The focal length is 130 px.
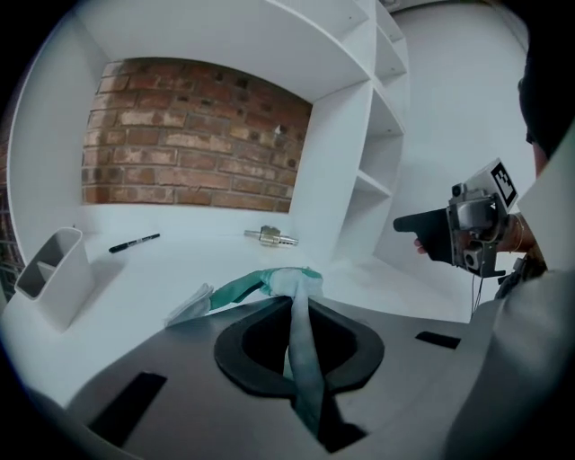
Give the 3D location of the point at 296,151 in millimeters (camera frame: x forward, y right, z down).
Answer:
(520, 19, -326)

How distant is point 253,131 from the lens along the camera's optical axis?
40.7 centimetres

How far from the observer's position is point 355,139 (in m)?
0.272

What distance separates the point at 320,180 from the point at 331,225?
13.8cm

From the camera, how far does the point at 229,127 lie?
362mm

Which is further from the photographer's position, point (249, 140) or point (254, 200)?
point (254, 200)

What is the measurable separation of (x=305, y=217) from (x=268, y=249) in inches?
5.98

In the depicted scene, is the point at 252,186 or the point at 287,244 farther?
the point at 252,186

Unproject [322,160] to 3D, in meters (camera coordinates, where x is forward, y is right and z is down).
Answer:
(0.365, 0.089, -0.201)

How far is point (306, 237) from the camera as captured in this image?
42.1 cm

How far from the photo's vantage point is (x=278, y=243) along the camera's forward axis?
0.397 m

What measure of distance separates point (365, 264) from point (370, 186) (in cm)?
25.6

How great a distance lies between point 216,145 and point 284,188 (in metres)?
0.306

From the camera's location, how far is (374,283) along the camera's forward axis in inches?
12.70

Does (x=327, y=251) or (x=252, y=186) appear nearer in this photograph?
(x=327, y=251)

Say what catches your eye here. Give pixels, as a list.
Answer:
- pouch [269, 286]

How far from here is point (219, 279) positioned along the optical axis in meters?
0.226

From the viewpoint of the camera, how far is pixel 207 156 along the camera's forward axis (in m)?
0.365
